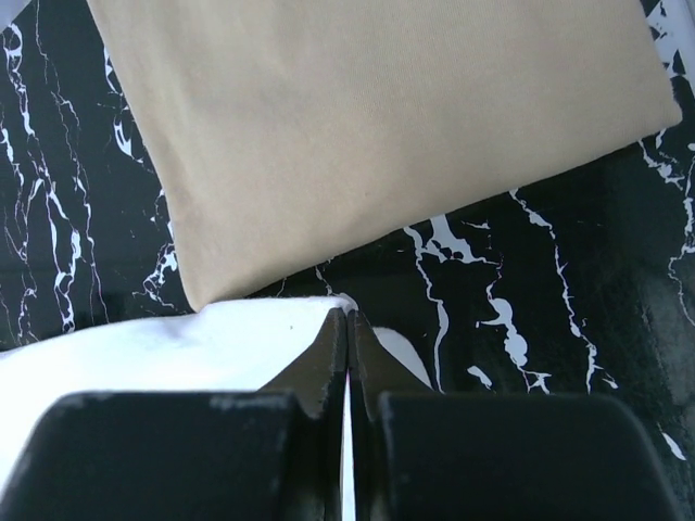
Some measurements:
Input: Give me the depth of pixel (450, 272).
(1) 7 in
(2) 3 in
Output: 1
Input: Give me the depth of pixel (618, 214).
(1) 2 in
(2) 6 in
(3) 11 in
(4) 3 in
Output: 2
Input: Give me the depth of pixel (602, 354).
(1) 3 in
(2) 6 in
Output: 2
